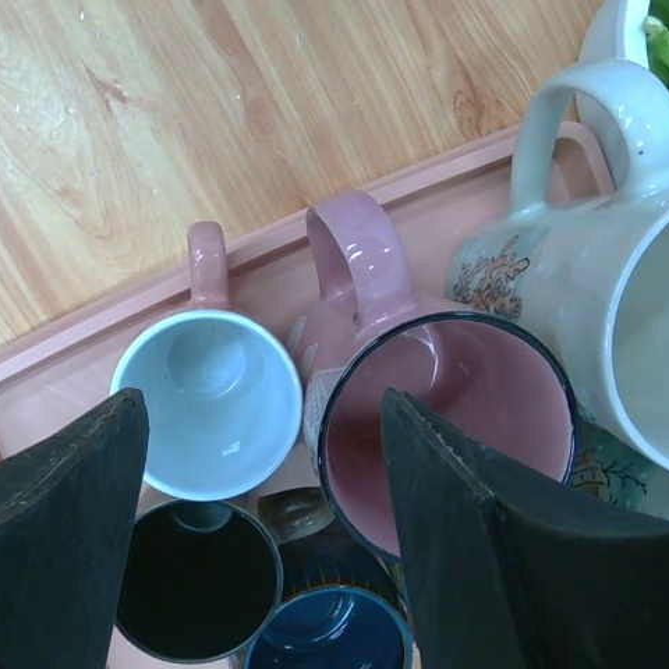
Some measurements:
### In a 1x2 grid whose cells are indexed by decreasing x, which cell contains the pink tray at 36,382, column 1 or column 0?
Column 1

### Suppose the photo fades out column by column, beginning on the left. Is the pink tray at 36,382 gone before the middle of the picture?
Yes

